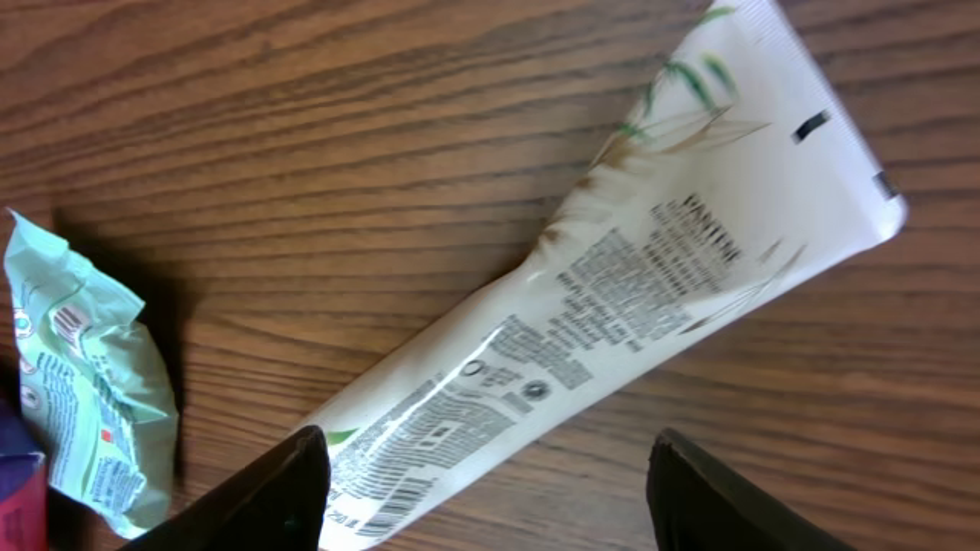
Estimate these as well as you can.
Input: How much approach distance remains between the fingertips and the green packet?
Output: About 3.5 in.
Input: Work out how far left or right the barcode at 72,322 is from the claw.
Output: Roughly 5.9 in left.
Input: What is the remaining forward travel for the fingers to reach the barcode at 72,322?
Output: 3.2 in or so.
Input: Tell me the sideways offset of the green packet relative to the end effector.
Output: From here, 6.3 in left.
